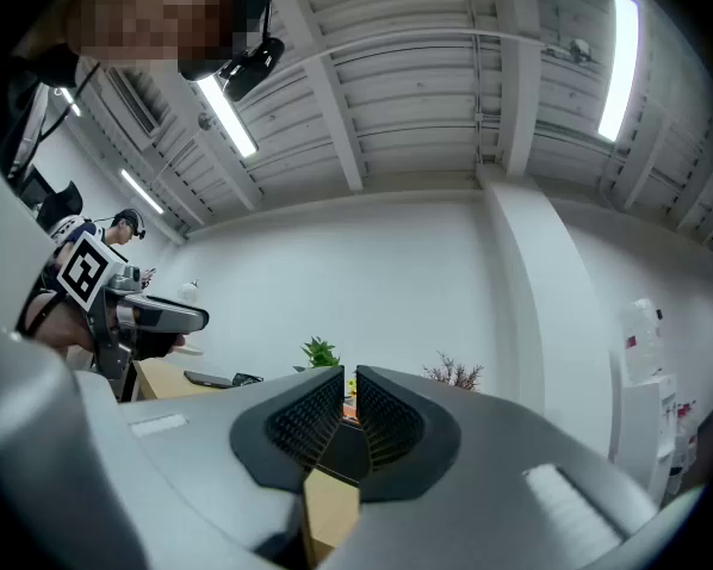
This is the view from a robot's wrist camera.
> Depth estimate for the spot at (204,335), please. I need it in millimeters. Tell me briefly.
The spot at (204,335) appears at a camera distance of 1727 mm.
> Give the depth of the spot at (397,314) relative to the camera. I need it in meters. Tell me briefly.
Looking through the camera, the spot at (397,314) is about 1.262 m away.
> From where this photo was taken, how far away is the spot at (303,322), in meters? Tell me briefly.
The range from the camera to the spot at (303,322) is 1.470 m.
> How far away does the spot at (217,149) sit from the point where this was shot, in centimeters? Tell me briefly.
The distance between the lens and the spot at (217,149) is 159.6 cm.
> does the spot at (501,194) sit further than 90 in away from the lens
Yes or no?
no
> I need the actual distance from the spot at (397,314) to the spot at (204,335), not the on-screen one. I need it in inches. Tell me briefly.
The distance from the spot at (397,314) to the spot at (204,335) is 86.3 in.
